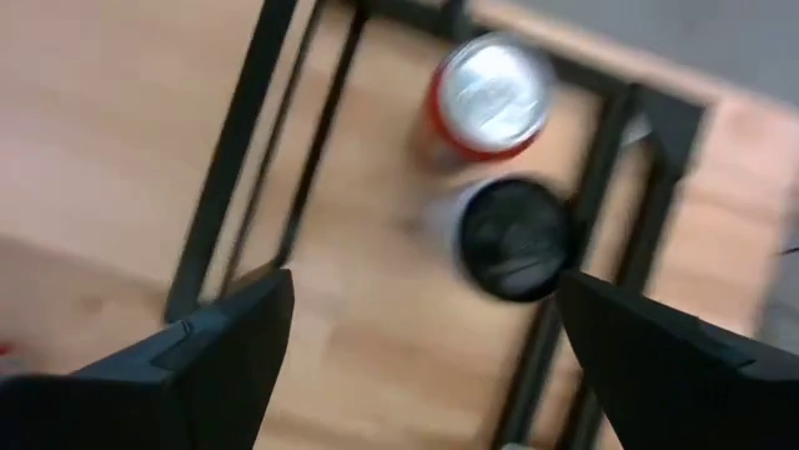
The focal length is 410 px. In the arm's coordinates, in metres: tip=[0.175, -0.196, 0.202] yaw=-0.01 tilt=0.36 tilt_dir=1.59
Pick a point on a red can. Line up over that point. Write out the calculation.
Red can: pixel (491, 93)
Where the gripper would land: (414, 246)
Offset right in the image ~ 0.034 m
Offset up in the image ~ 0.083 m
Image right, in the arm's axes = (cos(yaw), sin(yaw)) = (cos(-0.01), sin(-0.01)) = (1.000, -0.010)
Image up, in the arm's axes = (-sin(yaw), cos(yaw)) = (0.010, 1.000)
Move = offset right * image right + offset up * image up = 0.034 * (1.000, -0.010) + 0.083 * (0.010, 1.000) = (0.035, 0.083) m
Target = tip + move = (0.175, -0.196) + (0.035, 0.083) = (0.210, -0.113) m
Length of the move = sqrt(0.035**2 + 0.083**2) = 0.090 m
Lined up before the move (within 0.02 m)? 0.090 >= 0.02, so no
